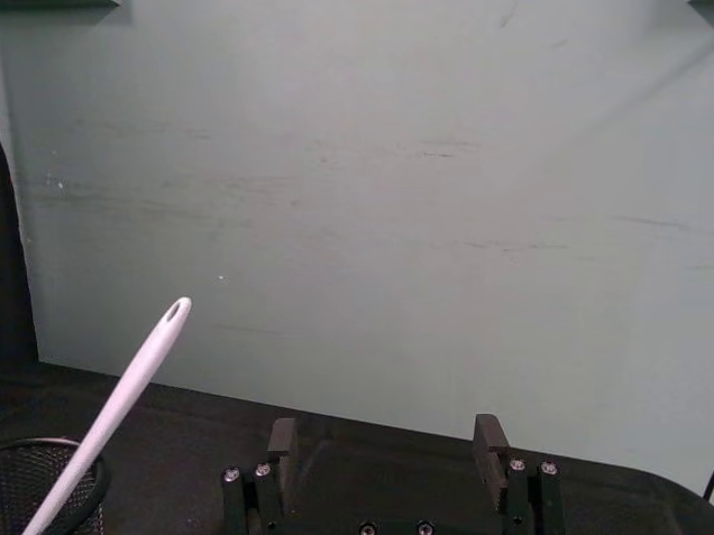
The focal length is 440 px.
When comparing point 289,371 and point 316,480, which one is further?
point 289,371

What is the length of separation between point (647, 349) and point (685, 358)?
5.3 centimetres

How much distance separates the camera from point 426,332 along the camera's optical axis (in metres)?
0.729

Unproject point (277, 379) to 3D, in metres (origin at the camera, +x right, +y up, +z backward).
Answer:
(-0.144, -0.204, -0.803)

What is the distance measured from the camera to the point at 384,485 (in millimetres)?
348

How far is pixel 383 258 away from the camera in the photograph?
71.6 centimetres

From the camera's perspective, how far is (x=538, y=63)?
0.609 m

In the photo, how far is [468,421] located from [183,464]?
523 millimetres

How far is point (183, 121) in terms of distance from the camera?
73.5cm

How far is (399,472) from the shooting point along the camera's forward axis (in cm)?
36.1

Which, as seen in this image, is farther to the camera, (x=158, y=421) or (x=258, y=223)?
(x=258, y=223)

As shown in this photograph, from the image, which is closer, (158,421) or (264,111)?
(158,421)

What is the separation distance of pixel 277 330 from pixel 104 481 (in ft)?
1.913

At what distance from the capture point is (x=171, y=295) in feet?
2.663

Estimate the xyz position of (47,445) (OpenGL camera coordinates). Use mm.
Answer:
(-154, -89, -218)

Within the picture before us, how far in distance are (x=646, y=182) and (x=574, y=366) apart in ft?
0.959

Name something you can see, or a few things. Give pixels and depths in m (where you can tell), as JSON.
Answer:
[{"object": "cup", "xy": [48, 487]}, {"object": "spoon", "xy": [130, 385], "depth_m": 0.209}]

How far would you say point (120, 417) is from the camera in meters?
0.208
